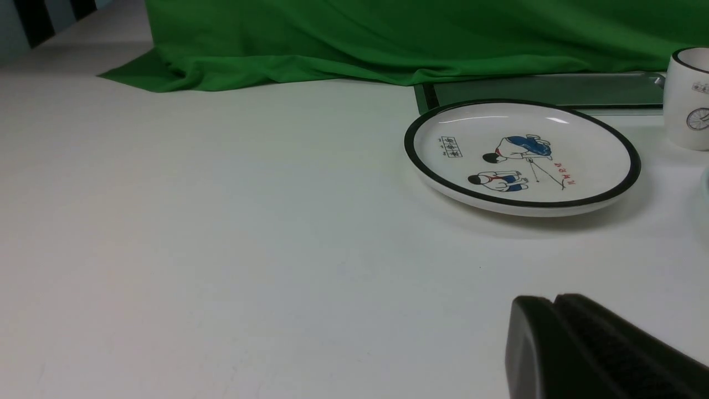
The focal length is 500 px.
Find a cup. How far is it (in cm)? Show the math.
Pixel: (685, 101)
Edge pixels: (686, 49), (686, 147)
Apparent span = 147 - 49 = 98 px
Physical span ≈ 8.9 cm
Depth = focal length × physical span / apparent span = 500 × 8.9 / 98 = 45.4 cm
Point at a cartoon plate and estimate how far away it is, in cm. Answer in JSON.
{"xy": [523, 158], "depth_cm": 43.6}
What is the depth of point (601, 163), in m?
0.42
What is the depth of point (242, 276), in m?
0.33
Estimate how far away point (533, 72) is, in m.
0.60
